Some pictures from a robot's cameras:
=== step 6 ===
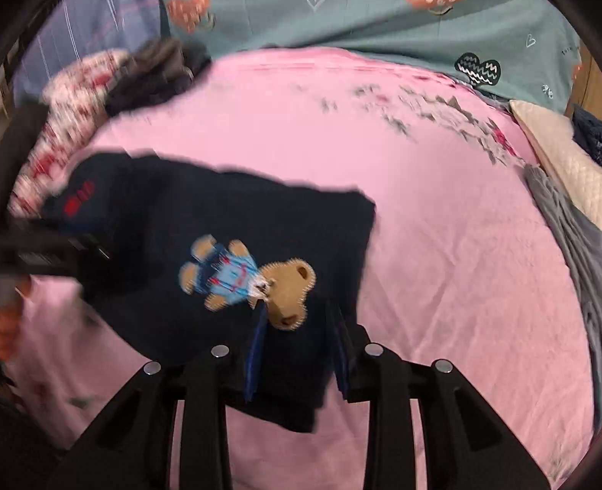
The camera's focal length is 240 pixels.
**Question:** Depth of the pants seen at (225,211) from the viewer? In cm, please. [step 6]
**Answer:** 15.4 centimeters.

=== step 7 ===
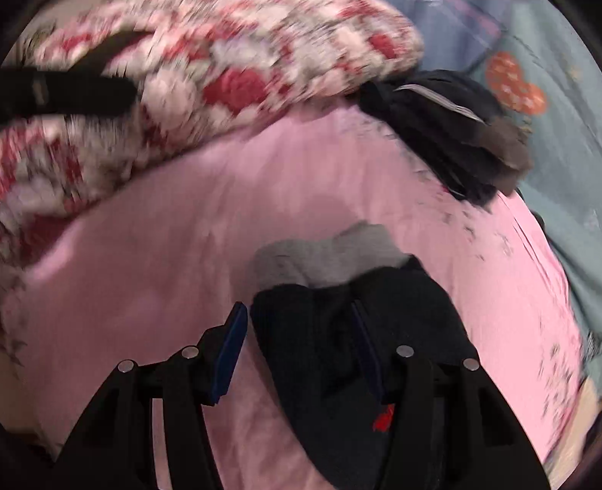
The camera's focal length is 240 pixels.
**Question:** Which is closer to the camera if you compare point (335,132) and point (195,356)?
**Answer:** Point (195,356).

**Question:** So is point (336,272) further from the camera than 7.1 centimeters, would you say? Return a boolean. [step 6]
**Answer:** True

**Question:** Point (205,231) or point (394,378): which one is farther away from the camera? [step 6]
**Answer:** Point (205,231).

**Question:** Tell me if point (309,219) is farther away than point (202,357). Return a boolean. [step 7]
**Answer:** True

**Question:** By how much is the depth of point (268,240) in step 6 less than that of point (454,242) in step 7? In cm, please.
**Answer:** 11.0 centimeters.

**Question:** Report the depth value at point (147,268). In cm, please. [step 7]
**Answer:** 15.6 centimeters.

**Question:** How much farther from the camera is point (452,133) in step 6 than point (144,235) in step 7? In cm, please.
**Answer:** 10.0 centimeters.

